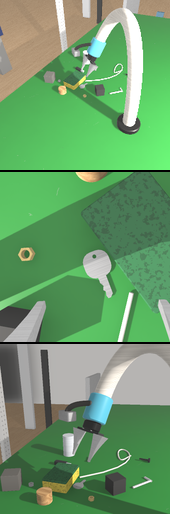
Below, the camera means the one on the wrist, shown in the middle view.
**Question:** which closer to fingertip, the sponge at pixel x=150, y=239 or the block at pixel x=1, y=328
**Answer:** The sponge

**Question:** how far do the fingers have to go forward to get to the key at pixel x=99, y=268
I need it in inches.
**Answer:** 2.7 in

